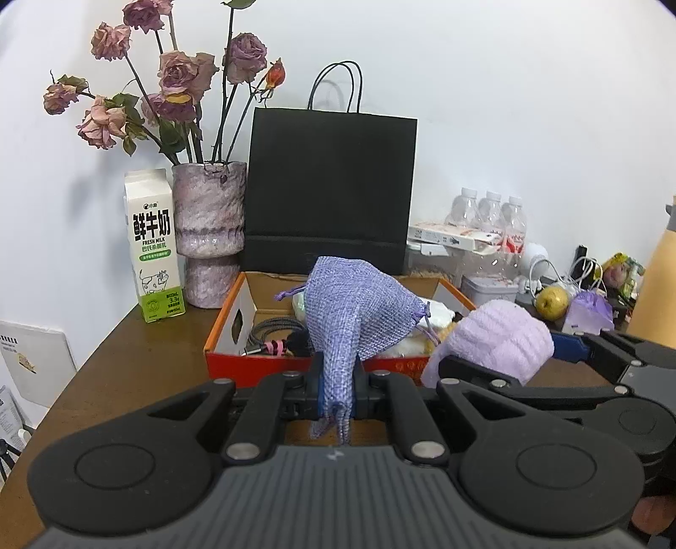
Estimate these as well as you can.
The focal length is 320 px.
the depth at point 277,515?
41mm
Under 190mm from the camera, point 221,29?
no
How far off is point 116,303 from whoever took this picture?
595mm
What's the depth of point 175,58 in this frame?
274mm
In terms of distance from the camera, by what margin does point 589,380 exceed point 510,356?
199mm
Is point 151,181 less than 700mm away from where the picture was taken?
yes
